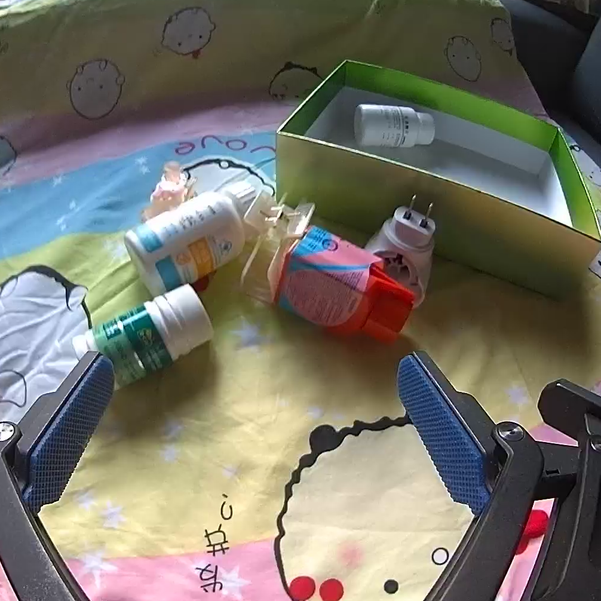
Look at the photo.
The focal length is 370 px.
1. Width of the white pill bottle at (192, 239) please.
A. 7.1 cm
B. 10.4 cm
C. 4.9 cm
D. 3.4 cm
C. 4.9 cm
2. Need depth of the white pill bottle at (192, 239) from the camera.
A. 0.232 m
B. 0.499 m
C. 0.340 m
A. 0.232 m
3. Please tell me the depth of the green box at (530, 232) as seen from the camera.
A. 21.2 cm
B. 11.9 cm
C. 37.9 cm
A. 21.2 cm
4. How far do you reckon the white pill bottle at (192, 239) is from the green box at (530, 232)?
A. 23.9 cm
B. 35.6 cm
A. 23.9 cm
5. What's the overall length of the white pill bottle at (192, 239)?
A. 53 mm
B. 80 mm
B. 80 mm
